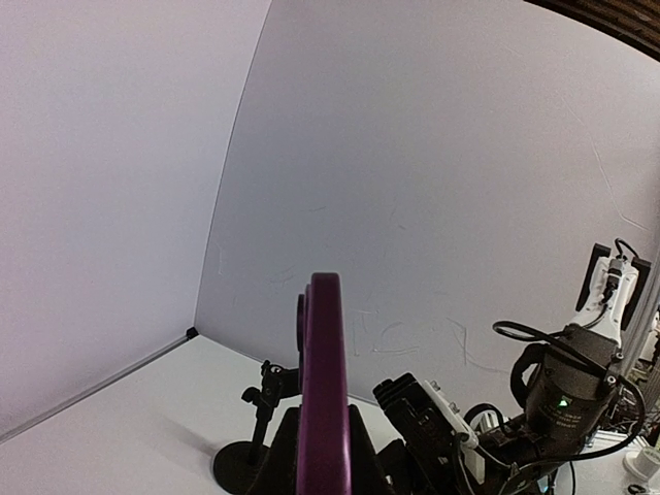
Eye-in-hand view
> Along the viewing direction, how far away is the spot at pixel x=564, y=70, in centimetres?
57.3 cm
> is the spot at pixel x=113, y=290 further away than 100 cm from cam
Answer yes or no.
No
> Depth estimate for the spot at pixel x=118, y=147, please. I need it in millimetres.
470 mm
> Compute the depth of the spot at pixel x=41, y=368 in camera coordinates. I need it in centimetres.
40.2 cm
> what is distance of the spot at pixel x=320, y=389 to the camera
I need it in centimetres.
6.1 cm
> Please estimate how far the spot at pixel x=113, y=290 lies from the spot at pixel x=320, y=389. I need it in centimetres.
60.6 cm
